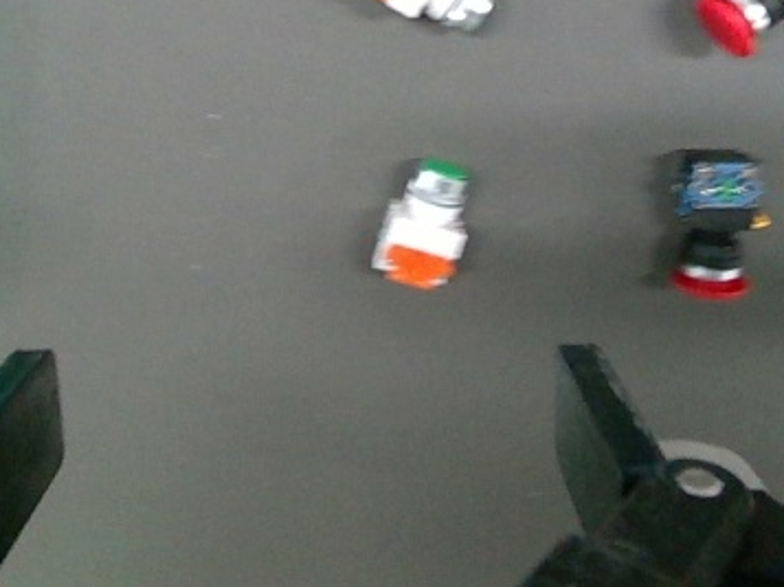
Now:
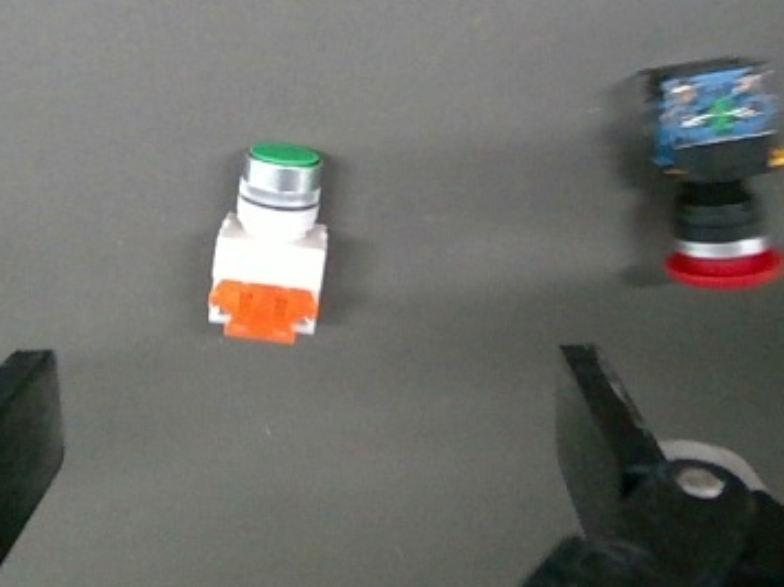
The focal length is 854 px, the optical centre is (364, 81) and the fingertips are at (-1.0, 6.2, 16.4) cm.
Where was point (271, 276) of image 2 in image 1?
[423, 246]
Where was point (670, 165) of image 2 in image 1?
[687, 216]
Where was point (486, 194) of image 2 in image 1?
[565, 212]
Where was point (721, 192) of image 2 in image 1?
[717, 238]
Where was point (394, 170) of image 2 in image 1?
[509, 187]
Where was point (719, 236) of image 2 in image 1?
[710, 264]
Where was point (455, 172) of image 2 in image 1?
[548, 195]
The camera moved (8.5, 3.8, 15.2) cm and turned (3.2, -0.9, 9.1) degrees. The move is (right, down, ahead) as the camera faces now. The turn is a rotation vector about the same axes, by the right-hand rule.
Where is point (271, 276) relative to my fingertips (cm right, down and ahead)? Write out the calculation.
Match in image 1: (423, 246)
Lens distortion: small
Corrected for the turn = (423, 246) rotated by (-3.2, 0.9, -9.1) degrees = (467, 283)
Parallax in x = 467 − 271 = 196 px
Pixels from centre = 467 − 364 = 103 px
Depth = (focal length × move right − pixels from centre × move ahead) ÷ parallax = (854 × 8.5 − 103 × 15.2) ÷ 196 = (7259 − 1565.6) ÷ 196 = 5693.4 ÷ 196 = 29.0 cm
Right of the camera = (x − centre x) × depth ÷ focal length = (271 − 364) × 29.0 ÷ 854 = -3.2 cm
Down from the camera = (y − centre y) × depth ÷ focal length = (276 − 81) × 29.0 ÷ 854 = 6.6 cm
From the fingertips = (right, down, depth) − fingertips = (-3.2, 6.6, 29.0) − (-1.0, 6.2, 16.4) = (-2.2, 0.4, 12.6) cm
Between the fingers? no
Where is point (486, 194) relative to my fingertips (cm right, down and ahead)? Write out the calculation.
Match in image 1: (565, 212)
Lens distortion: small
Corrected for the turn = (565, 212) rotated by (-3.2, 0.9, -9.1) degrees = (603, 227)
Parallax in x = 603 − 486 = 117 px
Pixels from centre = 603 − 364 = 239 px
Depth = (focal length × move right − pixels from centre × move ahead) ÷ parallax = (854 × 8.5 − 239 × 15.2) ÷ 117 = (7259 − 3632.8) ÷ 117 = 3626.2 ÷ 117 = 31.0 cm
Right of the camera = (x − centre x) × depth ÷ focal length = (486 − 364) × 31.0 ÷ 854 = 4.4 cm
Down from the camera = (y − centre y) × depth ÷ focal length = (194 − 81) × 31.0 ÷ 854 = 4.1 cm
From the fingertips = (right, down, depth) − fingertips = (4.4, 4.1, 31.0) − (-1.0, 6.2, 16.4) = (5.4, -2.1, 14.6) cm
Between the fingers? no
